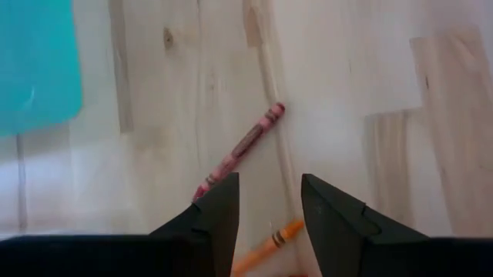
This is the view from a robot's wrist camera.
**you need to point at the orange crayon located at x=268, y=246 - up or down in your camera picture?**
That's a move down.

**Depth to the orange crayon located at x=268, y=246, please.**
It's 0.169 m away.

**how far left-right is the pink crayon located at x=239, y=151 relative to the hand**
0.017 m left, approximately.

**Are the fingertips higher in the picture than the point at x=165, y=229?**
Yes.

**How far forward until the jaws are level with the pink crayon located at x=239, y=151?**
Approximately 0.066 m.

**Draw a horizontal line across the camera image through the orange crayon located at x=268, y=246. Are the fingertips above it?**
Yes.

